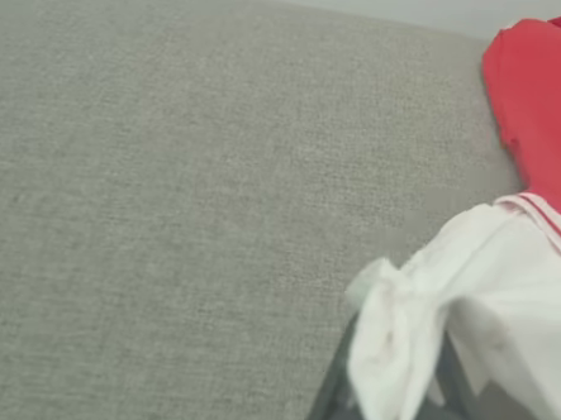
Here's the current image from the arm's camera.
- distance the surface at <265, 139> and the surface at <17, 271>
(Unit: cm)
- 10.9 cm
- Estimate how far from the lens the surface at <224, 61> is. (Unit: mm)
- 333 mm
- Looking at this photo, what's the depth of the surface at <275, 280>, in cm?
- 21.2 cm
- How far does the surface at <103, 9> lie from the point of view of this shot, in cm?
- 38.1 cm
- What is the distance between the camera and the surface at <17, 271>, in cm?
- 21.5 cm
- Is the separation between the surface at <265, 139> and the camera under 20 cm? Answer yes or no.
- no
